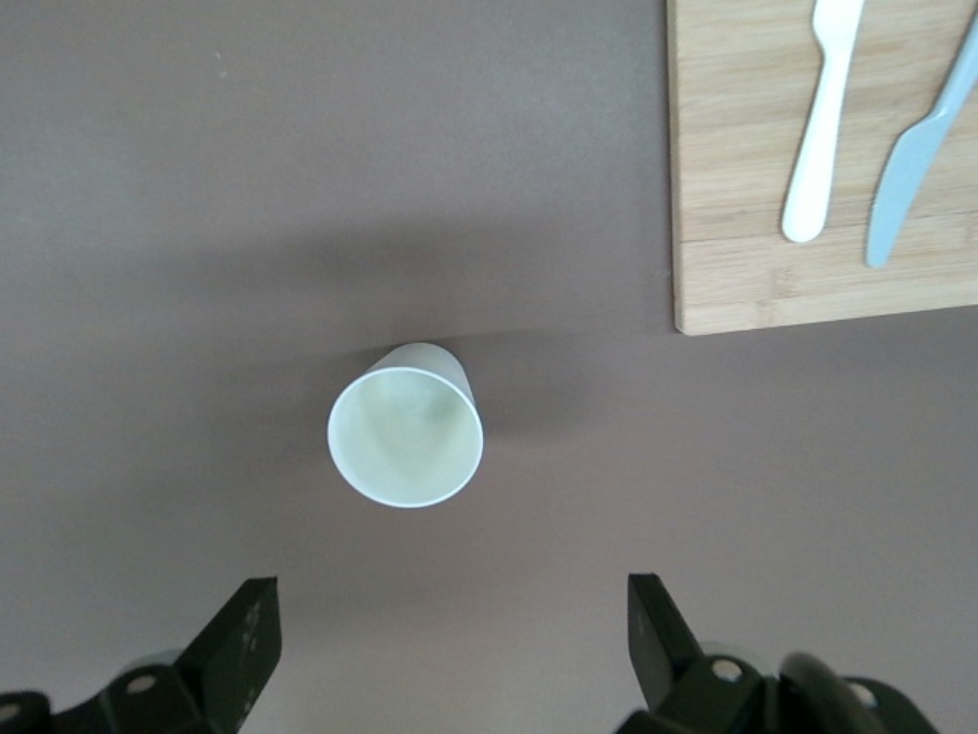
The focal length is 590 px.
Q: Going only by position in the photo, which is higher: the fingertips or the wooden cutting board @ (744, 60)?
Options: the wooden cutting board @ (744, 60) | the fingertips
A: the wooden cutting board @ (744, 60)
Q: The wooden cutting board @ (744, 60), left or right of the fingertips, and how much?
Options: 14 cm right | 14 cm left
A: 14 cm right
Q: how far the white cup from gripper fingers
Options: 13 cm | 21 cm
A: 21 cm
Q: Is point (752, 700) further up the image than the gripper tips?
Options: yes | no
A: no
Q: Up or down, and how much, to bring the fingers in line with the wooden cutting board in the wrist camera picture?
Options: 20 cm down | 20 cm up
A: 20 cm up
